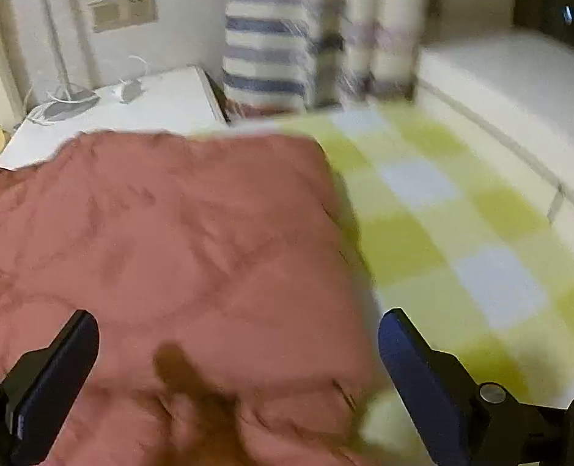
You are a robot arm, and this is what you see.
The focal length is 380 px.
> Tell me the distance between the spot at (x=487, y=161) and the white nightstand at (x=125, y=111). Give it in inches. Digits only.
30.7
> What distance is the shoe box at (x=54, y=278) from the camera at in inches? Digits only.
No shoe box in view.
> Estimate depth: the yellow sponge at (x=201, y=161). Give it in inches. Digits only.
No yellow sponge in this image.
